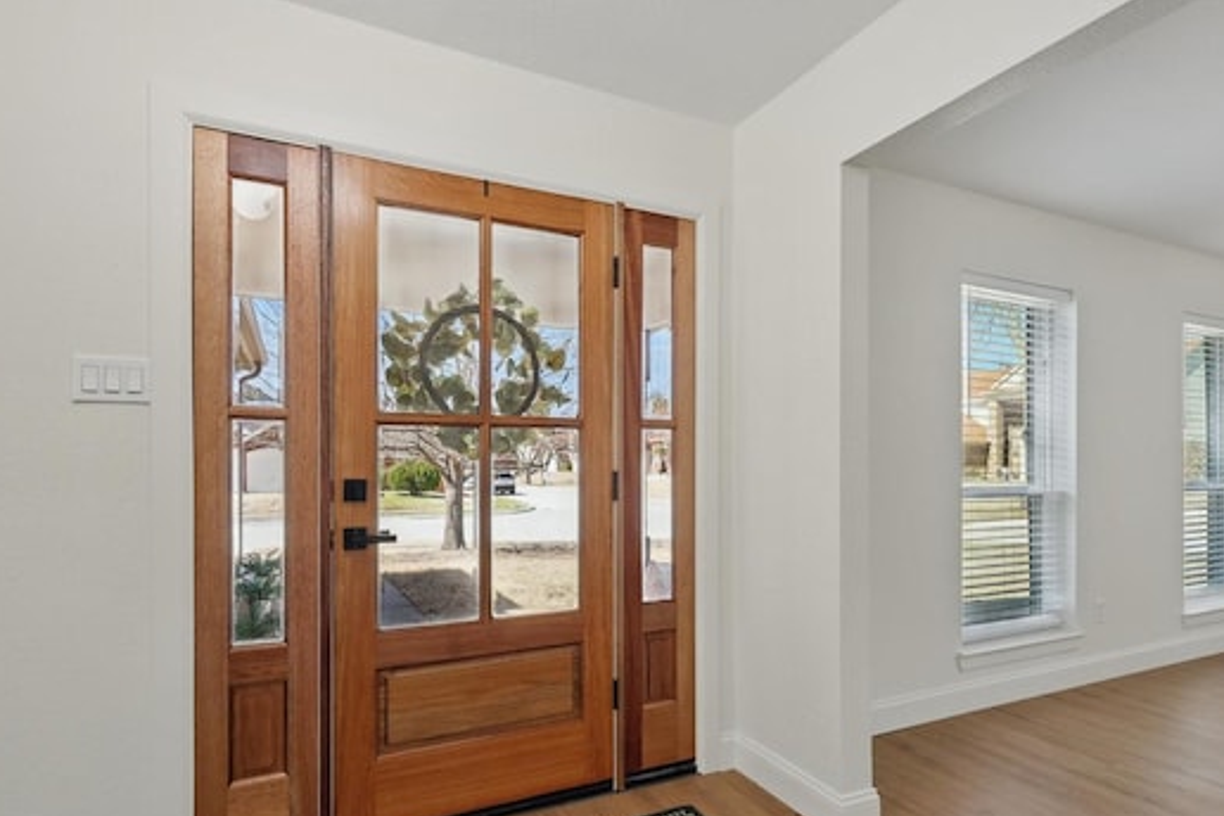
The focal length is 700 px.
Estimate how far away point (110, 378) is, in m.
1.87
